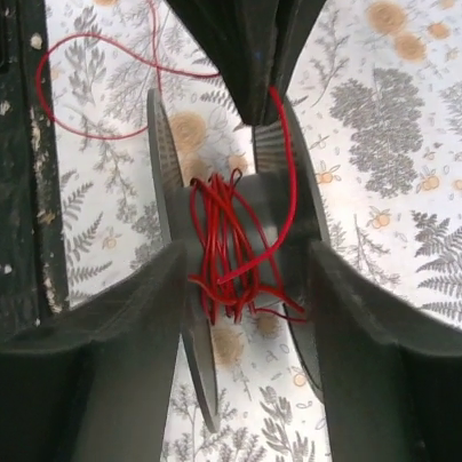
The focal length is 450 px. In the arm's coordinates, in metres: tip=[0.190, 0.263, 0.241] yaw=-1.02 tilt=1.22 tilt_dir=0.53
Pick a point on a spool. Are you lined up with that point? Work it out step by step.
Spool: at (265, 188)
Going straight down, the gripper lands at: (240, 288)
Gap right in the picture ≈ 0.013 m
Gap up in the picture ≈ 0.051 m
Picture right, in the arm's axes = (cos(yaw), sin(yaw)) = (cos(-1.02), sin(-1.02)) = (0.523, -0.852)
Picture up, in the arm's axes = (-sin(yaw), cos(yaw)) = (0.852, 0.523)
Move = gap right × picture right + gap up × picture up = 0.013 × (0.523, -0.852) + 0.051 × (0.852, 0.523) = (0.050, 0.016) m
New position = tip + move = (0.190, 0.263) + (0.050, 0.016) = (0.240, 0.279) m
Length of the move = √(0.050² + 0.016²) = 0.052 m
Lined up (within 0.02 m)? 0.052 ≥ 0.02, so no
